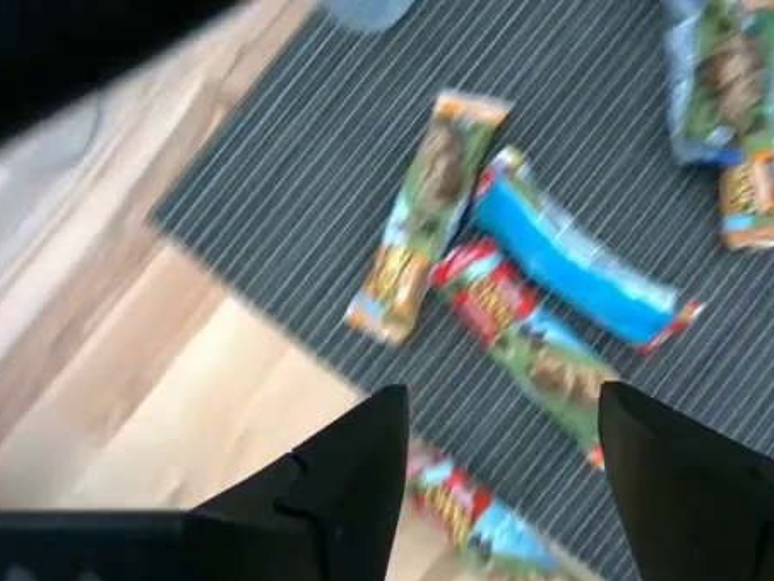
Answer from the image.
To slide the red-green bar at pixel x=531, y=350 away from the centre of the photo, which side of it should you push on, left or right?
[A] left
[B] right
Answer: [A]
If I stand where the camera is, which way do I move my hand to go from the green-gold bar at pixel x=427, y=216 to the blue bar at pixel x=581, y=273, right or left?
[A] left
[B] right
Answer: [B]
To carry the green-gold bar at pixel x=427, y=216 over to the blue bar at pixel x=581, y=273, should the arm head toward the right side of the frame?
[A] yes
[B] no
Answer: [A]
